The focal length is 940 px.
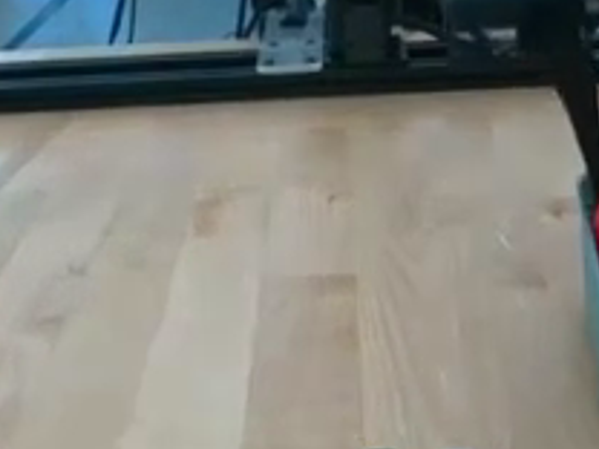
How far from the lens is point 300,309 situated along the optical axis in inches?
17.54

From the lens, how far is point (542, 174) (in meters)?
0.561

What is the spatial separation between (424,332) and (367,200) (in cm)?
15.1

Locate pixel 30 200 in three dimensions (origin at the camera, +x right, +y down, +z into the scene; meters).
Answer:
(-0.167, -0.013, 0.594)

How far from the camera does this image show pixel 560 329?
40.9 cm

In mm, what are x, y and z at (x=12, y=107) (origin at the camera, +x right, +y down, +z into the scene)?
(-221, -88, 749)

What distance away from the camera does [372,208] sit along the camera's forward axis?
540 millimetres

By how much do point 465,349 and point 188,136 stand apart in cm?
33.1

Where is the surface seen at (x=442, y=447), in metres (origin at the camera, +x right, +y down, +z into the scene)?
(0.054, 0.084, 0.343)

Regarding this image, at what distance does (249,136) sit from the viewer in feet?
2.181

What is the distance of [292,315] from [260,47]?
1.258 feet

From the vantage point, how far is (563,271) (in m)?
0.455

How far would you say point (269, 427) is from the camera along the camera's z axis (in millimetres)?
364

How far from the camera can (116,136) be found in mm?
686

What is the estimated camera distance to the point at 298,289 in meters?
0.463

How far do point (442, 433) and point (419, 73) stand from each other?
414 millimetres
